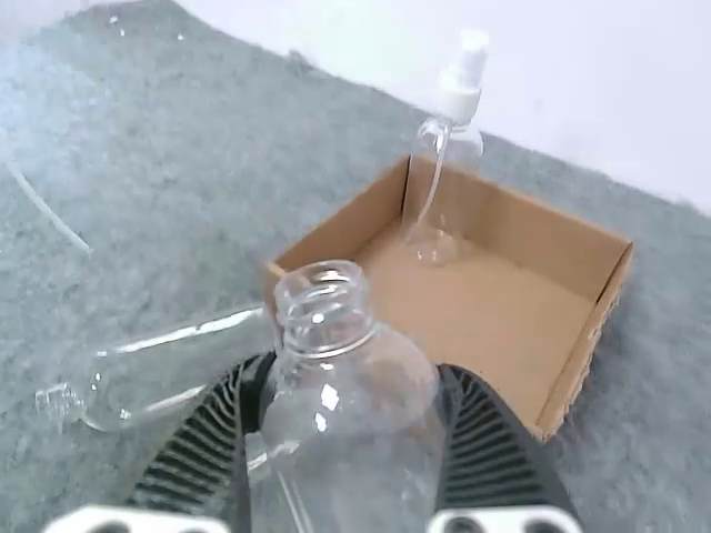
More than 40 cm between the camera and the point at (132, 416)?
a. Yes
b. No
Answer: b.
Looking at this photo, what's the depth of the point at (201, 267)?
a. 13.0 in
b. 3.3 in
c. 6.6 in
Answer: a.
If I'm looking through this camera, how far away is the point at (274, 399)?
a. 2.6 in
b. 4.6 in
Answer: b.
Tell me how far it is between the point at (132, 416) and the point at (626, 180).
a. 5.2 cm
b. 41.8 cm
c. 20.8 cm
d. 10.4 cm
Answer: b.
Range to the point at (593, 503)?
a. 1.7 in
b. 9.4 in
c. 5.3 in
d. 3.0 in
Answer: b.
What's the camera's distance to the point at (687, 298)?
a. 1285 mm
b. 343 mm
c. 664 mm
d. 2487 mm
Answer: b.
